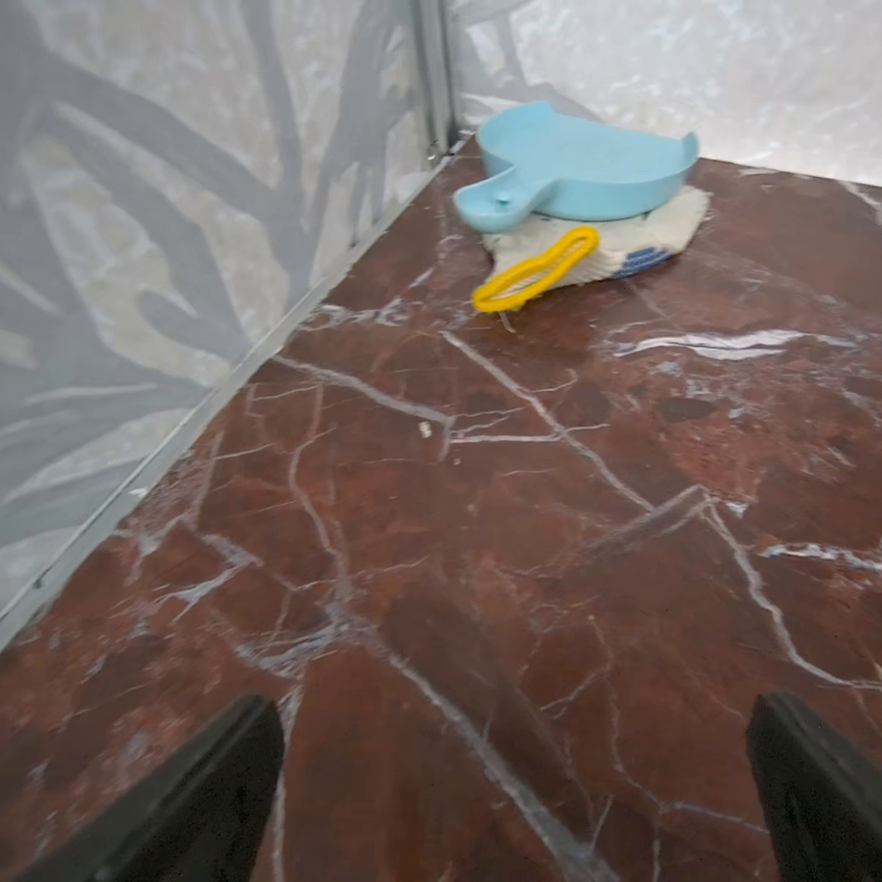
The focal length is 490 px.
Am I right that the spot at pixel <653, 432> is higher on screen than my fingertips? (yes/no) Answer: Yes.
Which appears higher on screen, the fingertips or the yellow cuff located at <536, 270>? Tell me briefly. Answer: The yellow cuff located at <536, 270> is higher in the image.
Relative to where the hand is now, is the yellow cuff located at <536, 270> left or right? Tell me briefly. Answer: Measured against the claw, the yellow cuff located at <536, 270> lies right.
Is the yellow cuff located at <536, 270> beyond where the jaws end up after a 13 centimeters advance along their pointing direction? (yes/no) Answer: yes
